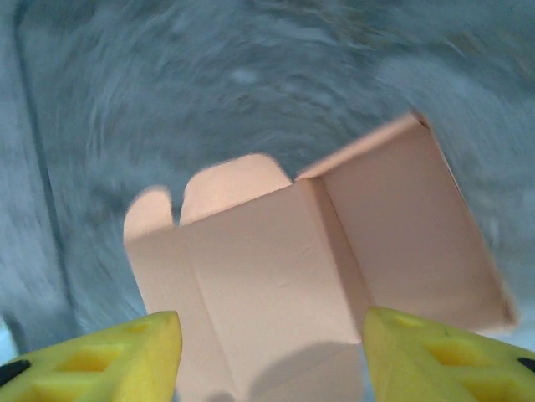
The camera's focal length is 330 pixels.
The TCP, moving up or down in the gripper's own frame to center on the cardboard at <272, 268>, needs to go 8.5 cm down.
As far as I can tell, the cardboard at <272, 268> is 25.7 cm from the camera.
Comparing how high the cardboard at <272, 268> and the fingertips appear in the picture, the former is higher.
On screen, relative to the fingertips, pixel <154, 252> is higher.
